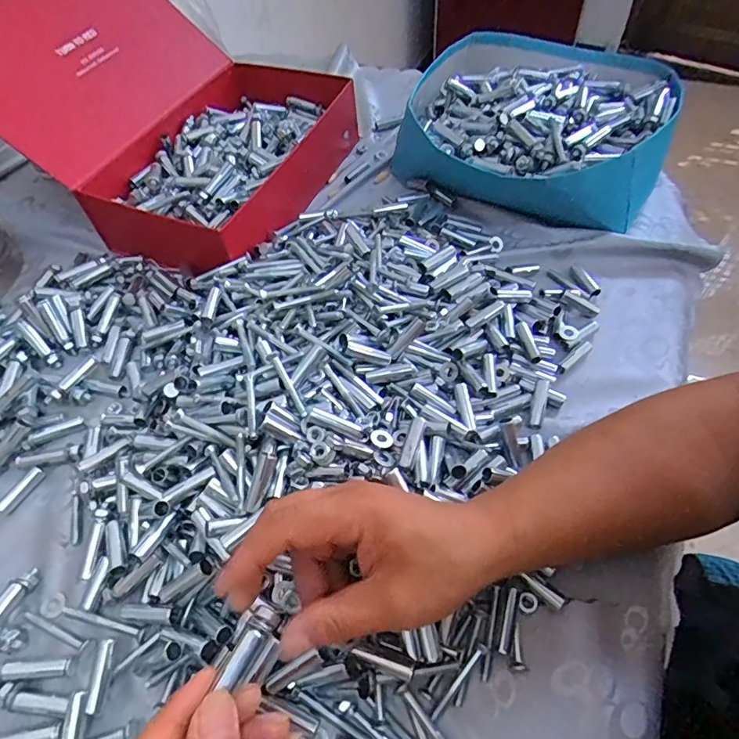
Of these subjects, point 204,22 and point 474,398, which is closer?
point 474,398

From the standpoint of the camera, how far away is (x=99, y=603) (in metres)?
0.33

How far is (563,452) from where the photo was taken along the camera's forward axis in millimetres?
328

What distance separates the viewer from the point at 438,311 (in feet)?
1.44

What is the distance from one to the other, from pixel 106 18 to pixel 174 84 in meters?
0.09

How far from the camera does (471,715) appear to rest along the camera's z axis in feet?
0.95

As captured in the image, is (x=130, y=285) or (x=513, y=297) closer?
(x=513, y=297)

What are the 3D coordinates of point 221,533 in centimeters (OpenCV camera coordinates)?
(-9.6, 10.6, 31.7)

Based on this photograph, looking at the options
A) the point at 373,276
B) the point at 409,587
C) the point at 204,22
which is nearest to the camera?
the point at 409,587

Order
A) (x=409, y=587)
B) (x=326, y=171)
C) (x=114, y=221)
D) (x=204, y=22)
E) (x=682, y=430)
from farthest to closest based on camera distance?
(x=204, y=22) → (x=326, y=171) → (x=114, y=221) → (x=682, y=430) → (x=409, y=587)

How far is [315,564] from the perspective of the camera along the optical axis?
0.929 ft

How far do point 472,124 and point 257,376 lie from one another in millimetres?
359

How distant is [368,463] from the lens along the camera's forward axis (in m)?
0.35

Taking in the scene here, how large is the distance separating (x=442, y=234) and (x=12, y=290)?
0.46 metres

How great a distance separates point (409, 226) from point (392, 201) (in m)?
0.06

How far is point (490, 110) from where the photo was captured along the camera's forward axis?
526 mm

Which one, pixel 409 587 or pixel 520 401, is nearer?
pixel 409 587

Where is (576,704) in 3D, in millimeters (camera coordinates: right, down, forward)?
(124, 200, 291)

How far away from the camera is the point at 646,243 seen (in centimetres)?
49.5

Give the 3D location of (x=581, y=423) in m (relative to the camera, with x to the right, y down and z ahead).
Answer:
(0.173, 0.044, 0.399)

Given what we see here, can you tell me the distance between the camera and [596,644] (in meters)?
0.31

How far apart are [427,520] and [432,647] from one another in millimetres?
97

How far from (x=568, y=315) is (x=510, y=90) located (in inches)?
10.34
